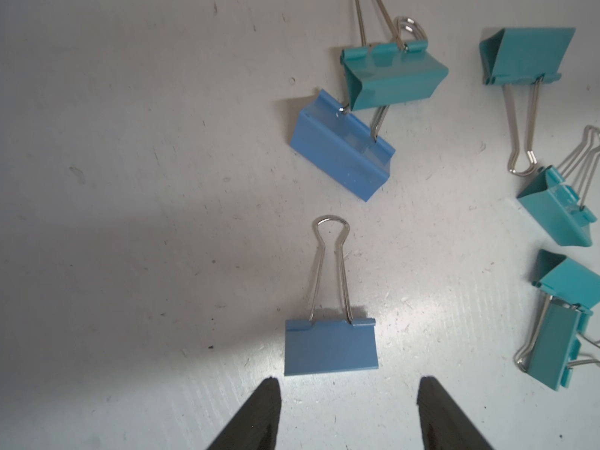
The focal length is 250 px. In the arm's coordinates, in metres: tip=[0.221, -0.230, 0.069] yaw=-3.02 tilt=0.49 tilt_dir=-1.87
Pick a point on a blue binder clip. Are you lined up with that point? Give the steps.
Blue binder clip: at (327, 345)
Going straight down, the gripper lands at: (318, 336)
Gap right in the image ≈ 0.004 m
Gap up in the image ≈ -0.005 m
Image right, in the arm's axes = (cos(yaw), sin(yaw)) = (cos(-3.02), sin(-3.02)) = (-0.993, -0.121)
Image up, in the arm's axes = (-sin(yaw), cos(yaw)) = (0.121, -0.993)
Move = gap right × image right + gap up × image up = 0.004 × (-0.993, -0.121) + (-0.005) × (0.121, -0.993) = (-0.005, 0.004) m
Target = tip + move = (0.221, -0.230) + (-0.005, 0.004) = (0.216, -0.226) m
Distance to move = √((-0.005)² + 0.004²) = 0.006 m
Lined up (within 0.02 m)? 0.006 < 0.02, so yes
